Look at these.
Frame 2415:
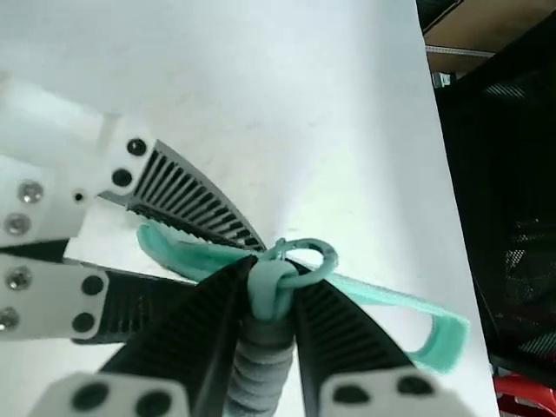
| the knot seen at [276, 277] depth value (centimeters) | 12.3 |
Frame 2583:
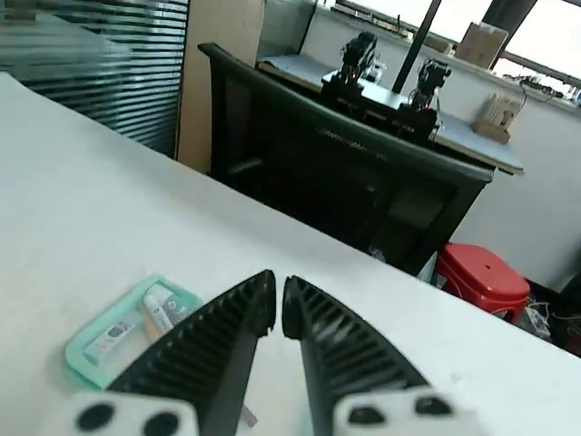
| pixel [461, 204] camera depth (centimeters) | 58.1 |
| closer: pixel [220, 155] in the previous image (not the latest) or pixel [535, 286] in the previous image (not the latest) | pixel [220, 155] in the previous image (not the latest) |
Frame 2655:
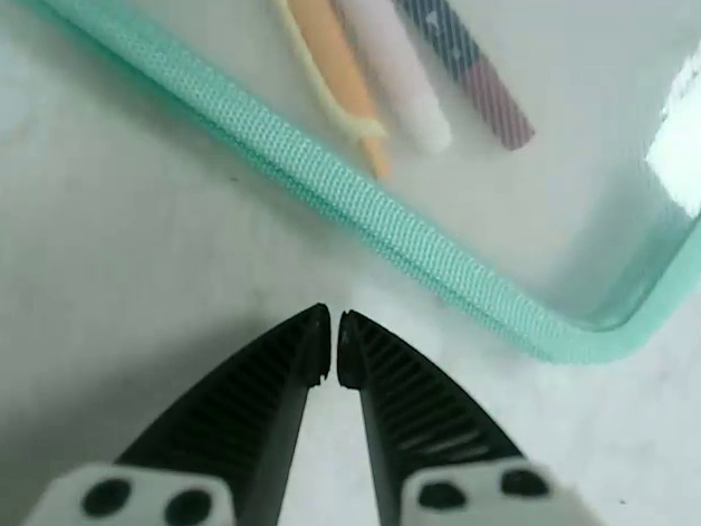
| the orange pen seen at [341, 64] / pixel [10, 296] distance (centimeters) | 11.5 |
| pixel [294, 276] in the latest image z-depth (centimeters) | 15.0 |
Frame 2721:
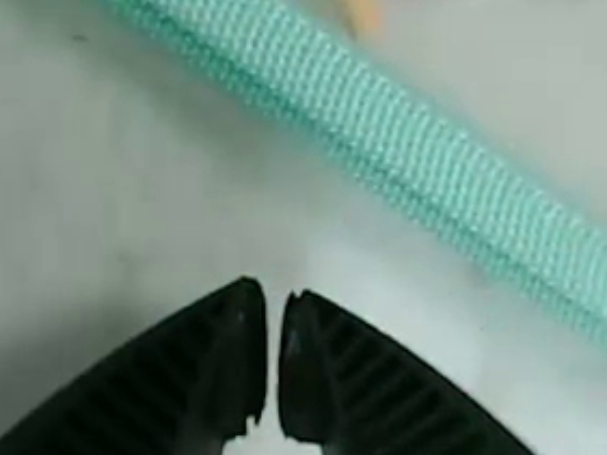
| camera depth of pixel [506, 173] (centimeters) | 14.7 |
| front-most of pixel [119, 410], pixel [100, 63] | pixel [119, 410] |
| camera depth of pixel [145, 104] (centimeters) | 14.2 |
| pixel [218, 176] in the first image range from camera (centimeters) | 34.6 |
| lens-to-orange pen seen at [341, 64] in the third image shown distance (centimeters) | 15.8 |
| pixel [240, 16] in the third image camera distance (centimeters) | 14.7 |
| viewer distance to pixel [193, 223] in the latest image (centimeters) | 14.4 |
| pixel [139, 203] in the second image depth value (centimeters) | 54.6 |
